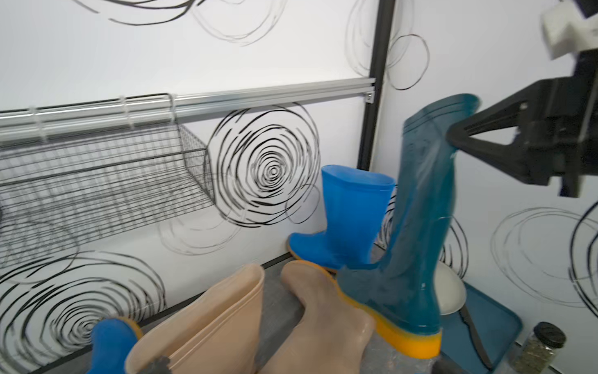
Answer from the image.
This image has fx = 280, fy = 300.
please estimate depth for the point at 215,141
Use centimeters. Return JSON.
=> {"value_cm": 59.1}
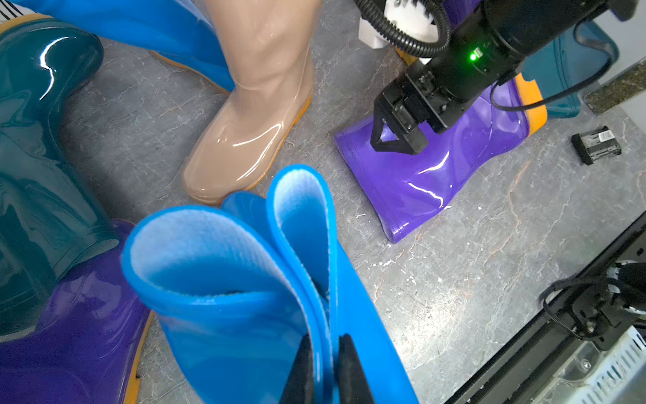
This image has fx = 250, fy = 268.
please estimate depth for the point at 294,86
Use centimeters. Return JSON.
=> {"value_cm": 29.8}
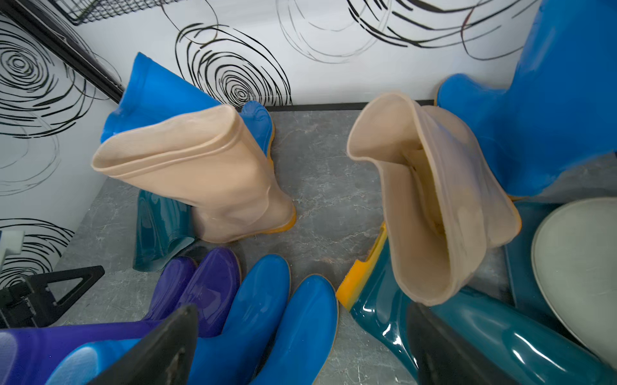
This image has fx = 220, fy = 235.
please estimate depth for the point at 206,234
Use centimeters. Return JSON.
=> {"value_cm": 43.5}
